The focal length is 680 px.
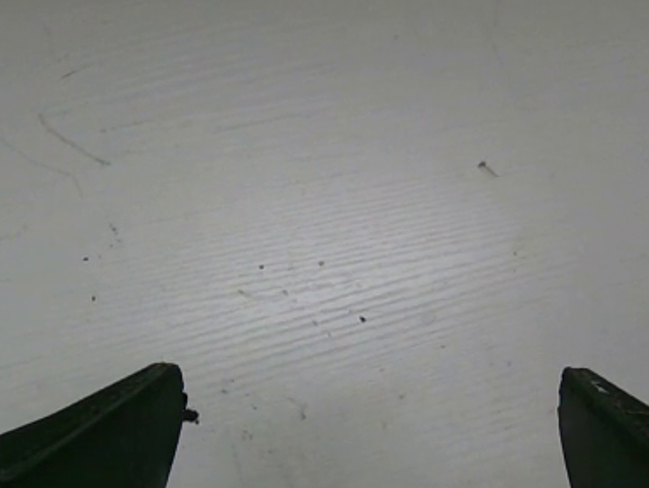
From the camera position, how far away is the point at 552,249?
0.308 m

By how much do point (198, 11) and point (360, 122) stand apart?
0.094m

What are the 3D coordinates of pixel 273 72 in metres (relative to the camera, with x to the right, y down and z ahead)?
(-0.023, -0.080, 0.332)

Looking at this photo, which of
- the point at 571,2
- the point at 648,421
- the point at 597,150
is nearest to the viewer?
the point at 648,421

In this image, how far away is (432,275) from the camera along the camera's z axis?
306 mm

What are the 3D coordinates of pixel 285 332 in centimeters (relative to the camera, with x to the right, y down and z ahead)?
(-1.7, 3.9, 30.0)

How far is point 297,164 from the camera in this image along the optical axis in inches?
12.61

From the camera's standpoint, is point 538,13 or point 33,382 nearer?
point 33,382

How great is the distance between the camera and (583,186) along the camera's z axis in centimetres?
31.6

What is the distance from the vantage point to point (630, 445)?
0.098 meters

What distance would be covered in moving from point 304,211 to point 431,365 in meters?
0.090

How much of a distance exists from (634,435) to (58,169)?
285 mm

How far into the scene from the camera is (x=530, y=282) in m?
0.304

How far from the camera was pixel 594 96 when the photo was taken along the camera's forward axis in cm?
32.8

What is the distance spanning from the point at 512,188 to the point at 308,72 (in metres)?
0.111

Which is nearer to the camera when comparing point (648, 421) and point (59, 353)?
point (648, 421)

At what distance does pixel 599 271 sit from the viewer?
30.5 centimetres

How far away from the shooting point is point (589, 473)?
4.72 inches

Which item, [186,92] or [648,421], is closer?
[648,421]

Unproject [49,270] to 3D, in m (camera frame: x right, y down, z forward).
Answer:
(-0.119, 0.012, 0.309)

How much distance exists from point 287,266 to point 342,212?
1.39 inches

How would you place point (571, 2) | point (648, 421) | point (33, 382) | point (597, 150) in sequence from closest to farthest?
point (648, 421)
point (33, 382)
point (597, 150)
point (571, 2)

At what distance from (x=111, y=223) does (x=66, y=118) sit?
5.4cm
